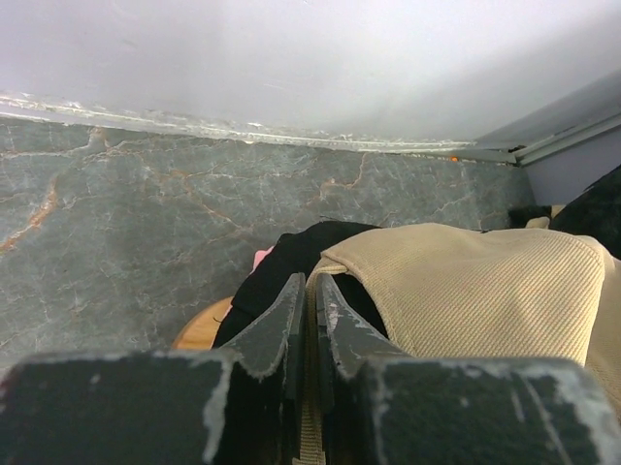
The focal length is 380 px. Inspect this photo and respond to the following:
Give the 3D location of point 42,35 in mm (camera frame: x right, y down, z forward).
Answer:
(-170, -122, 233)

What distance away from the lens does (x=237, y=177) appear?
0.382m

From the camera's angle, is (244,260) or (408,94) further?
(408,94)

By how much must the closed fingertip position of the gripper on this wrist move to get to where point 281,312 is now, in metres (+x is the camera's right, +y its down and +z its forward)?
(-0.007, 0.002, -0.049)

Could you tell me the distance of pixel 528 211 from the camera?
62.2 centimetres

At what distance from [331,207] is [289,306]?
13.34 inches

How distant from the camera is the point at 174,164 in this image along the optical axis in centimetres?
34.9

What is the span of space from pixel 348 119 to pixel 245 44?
167 millimetres

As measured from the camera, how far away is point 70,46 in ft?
0.799

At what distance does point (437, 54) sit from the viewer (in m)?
0.329

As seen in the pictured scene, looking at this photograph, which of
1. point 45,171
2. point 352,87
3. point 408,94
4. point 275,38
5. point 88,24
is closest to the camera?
point 88,24

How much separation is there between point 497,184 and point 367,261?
59.5 cm

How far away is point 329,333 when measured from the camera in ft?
0.282

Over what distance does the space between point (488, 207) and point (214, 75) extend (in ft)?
1.636

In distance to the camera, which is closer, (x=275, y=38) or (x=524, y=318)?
(x=524, y=318)

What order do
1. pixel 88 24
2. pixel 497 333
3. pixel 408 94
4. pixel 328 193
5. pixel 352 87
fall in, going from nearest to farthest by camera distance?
pixel 497 333, pixel 88 24, pixel 352 87, pixel 408 94, pixel 328 193

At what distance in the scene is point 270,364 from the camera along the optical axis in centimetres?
6.7

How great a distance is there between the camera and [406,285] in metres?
0.141

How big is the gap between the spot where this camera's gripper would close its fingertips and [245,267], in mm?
223

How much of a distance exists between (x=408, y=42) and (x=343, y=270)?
23.7cm

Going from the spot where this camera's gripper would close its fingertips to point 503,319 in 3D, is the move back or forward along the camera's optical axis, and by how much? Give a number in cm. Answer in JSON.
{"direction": "back", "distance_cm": 2.5}

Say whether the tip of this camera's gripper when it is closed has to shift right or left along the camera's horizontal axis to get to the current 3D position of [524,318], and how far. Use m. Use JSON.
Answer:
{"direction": "right", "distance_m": 0.071}

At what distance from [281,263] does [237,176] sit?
0.222 m

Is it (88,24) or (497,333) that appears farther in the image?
(88,24)

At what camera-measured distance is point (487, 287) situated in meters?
0.135

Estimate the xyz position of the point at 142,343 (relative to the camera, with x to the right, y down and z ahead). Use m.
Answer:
(-0.138, 0.088, 0.297)

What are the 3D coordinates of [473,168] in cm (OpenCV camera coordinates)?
(26.3, -10.7, 63.1)
